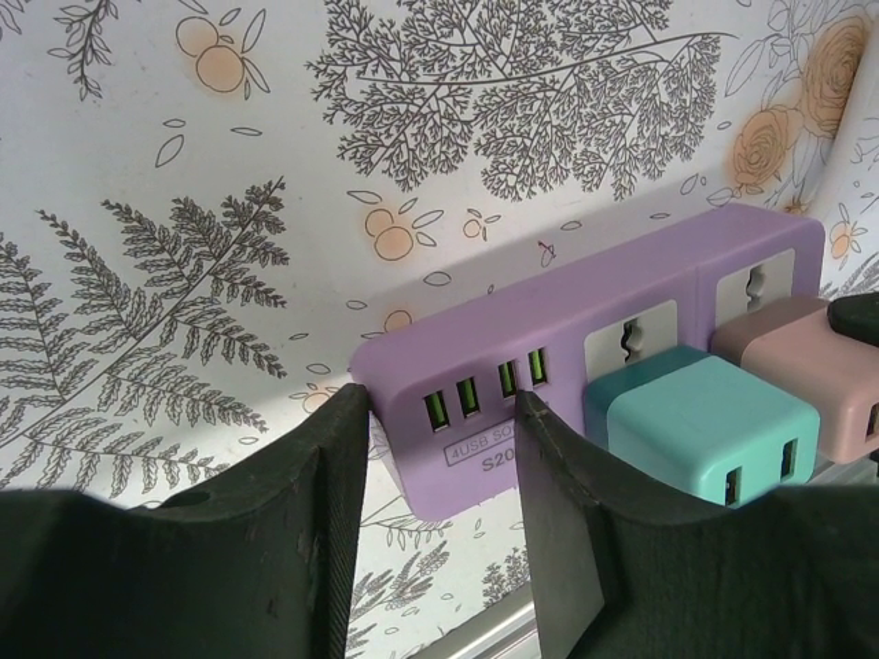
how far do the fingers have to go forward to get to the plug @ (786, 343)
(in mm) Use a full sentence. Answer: Ignoring sideways offset, the plug @ (786, 343) is ahead of the fingertips along the gripper's pointing direction by 15 millimeters.
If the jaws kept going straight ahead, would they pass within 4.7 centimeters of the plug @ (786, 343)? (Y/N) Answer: N
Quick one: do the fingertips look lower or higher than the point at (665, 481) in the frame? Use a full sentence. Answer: In the frame, the fingertips appear higher than the point at (665, 481).
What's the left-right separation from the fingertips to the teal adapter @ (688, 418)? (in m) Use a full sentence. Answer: Measured left/right from the fingertips, the teal adapter @ (688, 418) sits 0.061 meters right.
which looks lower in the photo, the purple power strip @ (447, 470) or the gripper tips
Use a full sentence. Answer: In the photo, the purple power strip @ (447, 470) appears lower than the gripper tips.
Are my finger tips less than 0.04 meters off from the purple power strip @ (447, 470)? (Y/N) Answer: Y
